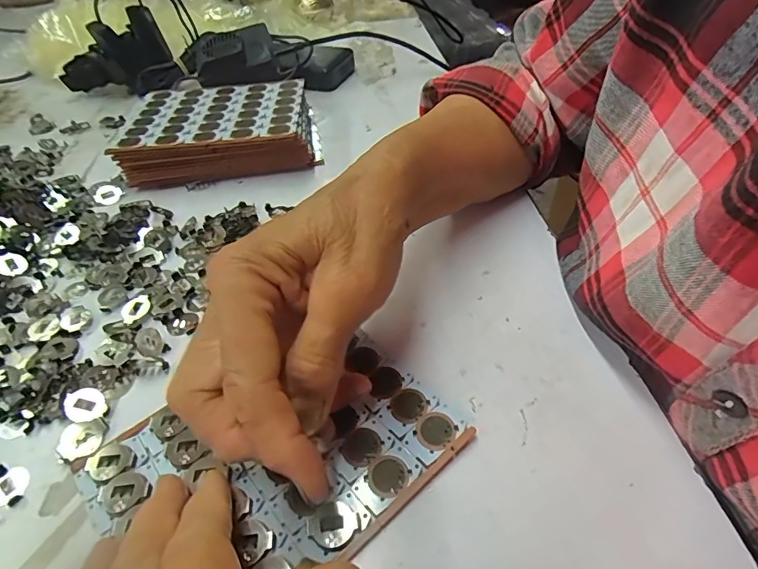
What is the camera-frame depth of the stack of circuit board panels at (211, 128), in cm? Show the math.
Edge pixels: (105, 151), (312, 127)
Physical size across the line of sight ≈ 18.7 cm
Size in pixels = sqrt((312 - 105)^2 + (151 - 127)^2) = 208 px
Focal length ≈ 450 px
Distance = focal length * physical size / size in pixels = 450 * 18.7 / 208 = 40.5 cm
